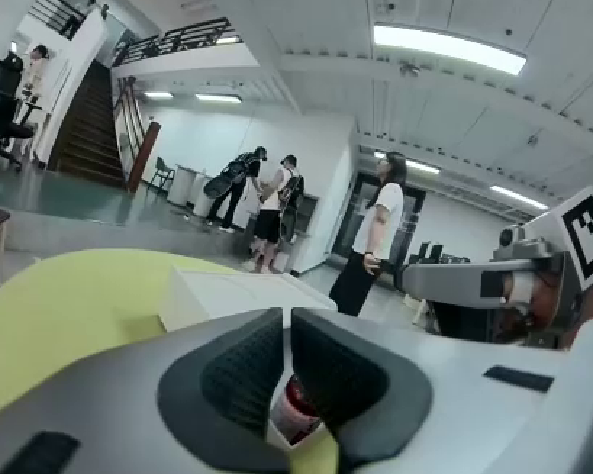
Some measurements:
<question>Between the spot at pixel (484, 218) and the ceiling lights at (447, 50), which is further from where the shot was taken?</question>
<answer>spot at pixel (484, 218)</answer>
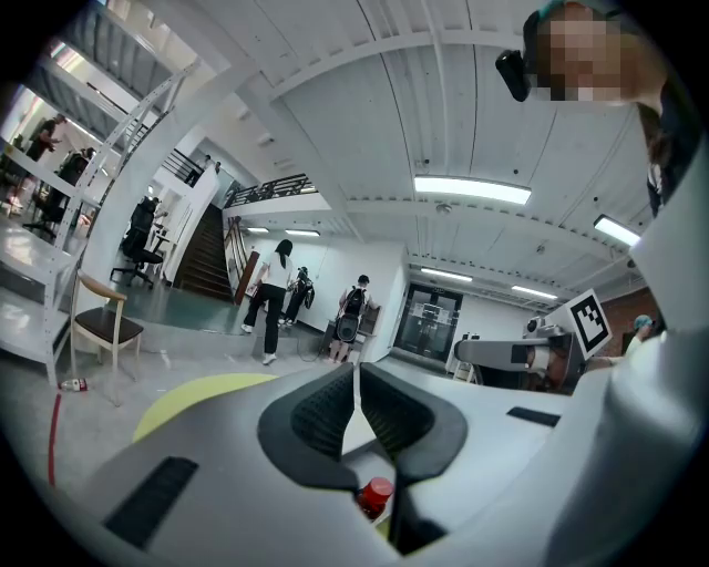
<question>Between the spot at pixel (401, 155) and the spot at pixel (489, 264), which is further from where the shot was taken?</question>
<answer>spot at pixel (489, 264)</answer>
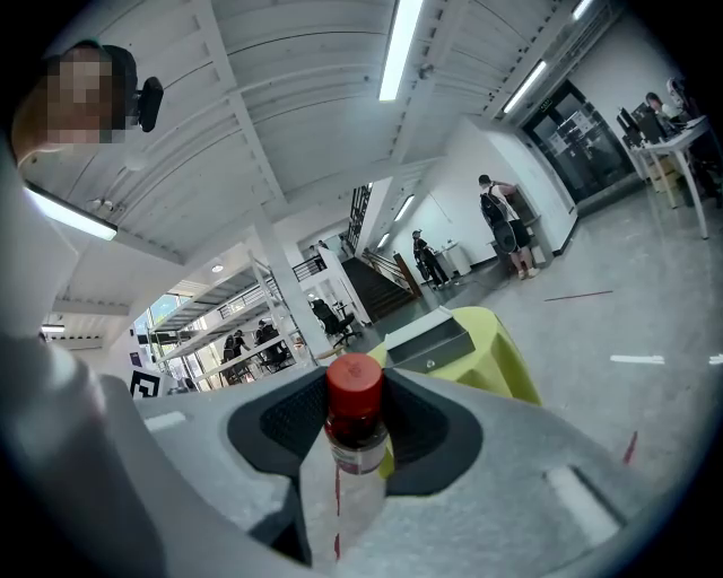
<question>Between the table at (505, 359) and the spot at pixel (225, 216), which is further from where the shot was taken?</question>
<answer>spot at pixel (225, 216)</answer>
